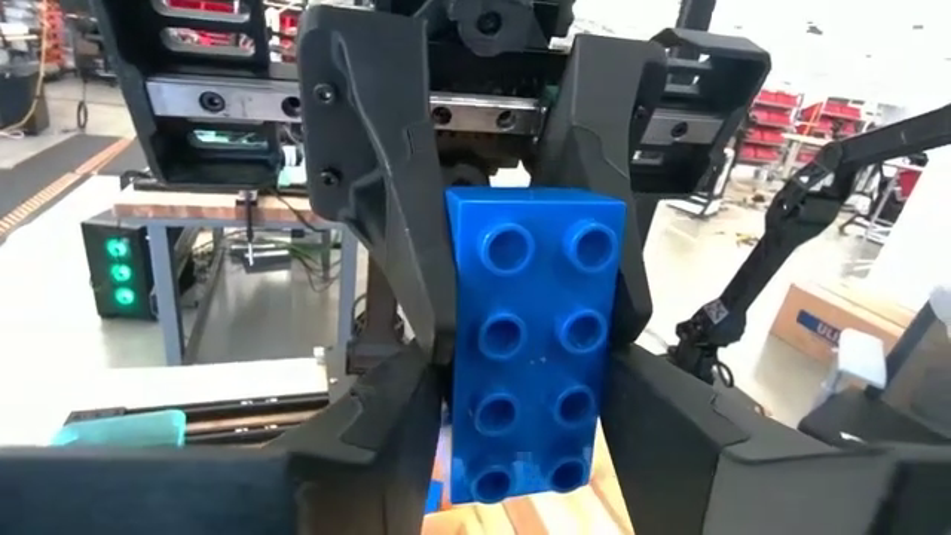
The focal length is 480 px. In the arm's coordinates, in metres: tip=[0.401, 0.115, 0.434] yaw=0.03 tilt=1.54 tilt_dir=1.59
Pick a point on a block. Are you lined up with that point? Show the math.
Block: pixel (531, 357)
Spot straight below the gripper: (523, 356)
Error right in the picture ≈ 0.000 m
Error up in the picture ≈ -0.013 m
Picture right, in the arm's axes = (cos(yaw), sin(yaw)) = (cos(0.03), sin(0.03)) = (1.000, 0.030)
Picture up, in the arm's axes = (-sin(yaw), cos(yaw)) = (-0.030, 1.000)
Move = error right * picture right + error up * picture up = 0.000 * (1.000, 0.030) + (-0.013) * (-0.030, 1.000) = (0.000, -0.013) m
Target = tip + move = (0.401, 0.115) + (0.000, -0.013) = (0.401, 0.102) m
Length of the move = sqrt(0.000^2 + (-0.013)^2) = 0.013 m
Lined up (within 0.02 m)? 0.013 < 0.02, so yes
